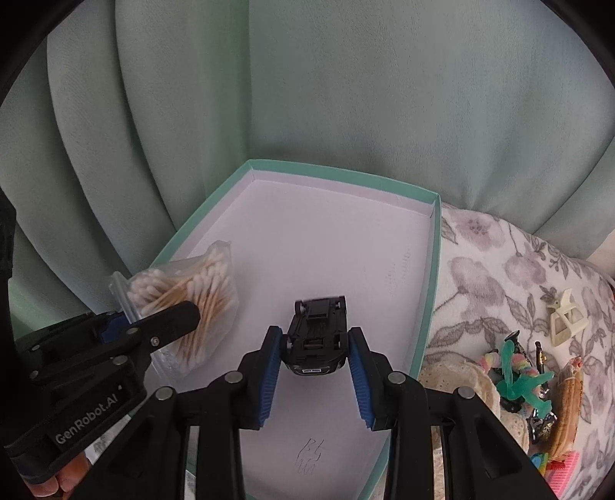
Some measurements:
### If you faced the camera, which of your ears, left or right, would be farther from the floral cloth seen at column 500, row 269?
right

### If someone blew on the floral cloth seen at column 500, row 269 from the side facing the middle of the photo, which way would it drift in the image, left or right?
right

